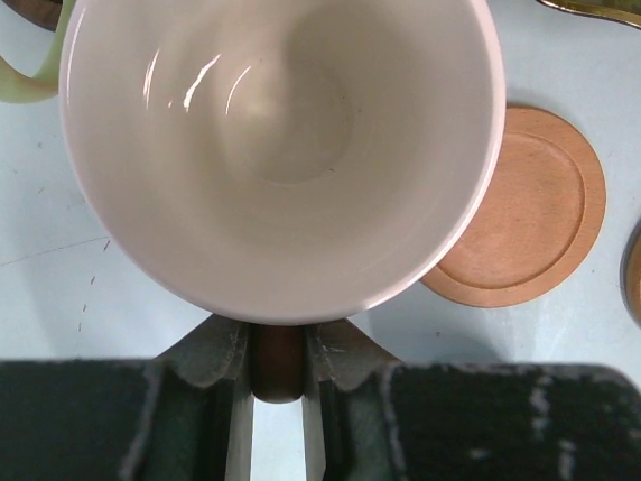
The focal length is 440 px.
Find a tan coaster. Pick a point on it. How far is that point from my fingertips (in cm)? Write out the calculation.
Where the fingertips would meet: pixel (280, 287), depth ≈ 14.9 cm
Tan coaster: pixel (532, 231), depth ≈ 19.5 cm
Forward = object depth - fingertip depth = 19.5 - 14.9 = 4.6 cm
Right of the fingertips ≈ 11.2 cm
Down from the fingertips ≈ -2.0 cm
Distance = sqrt(forward^2 + right^2 + down^2) = sqrt(4.6^2 + 11.2^2 + (-2.0)^2) = 12.3 cm
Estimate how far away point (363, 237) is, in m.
0.106
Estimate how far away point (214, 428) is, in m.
0.053
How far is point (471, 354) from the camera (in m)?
0.217
